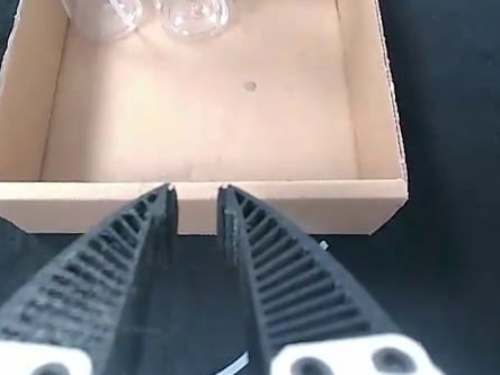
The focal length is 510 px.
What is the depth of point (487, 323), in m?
0.215
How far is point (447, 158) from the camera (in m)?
0.249
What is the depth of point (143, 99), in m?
0.269
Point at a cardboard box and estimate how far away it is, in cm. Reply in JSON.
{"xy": [277, 108], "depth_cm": 26.4}
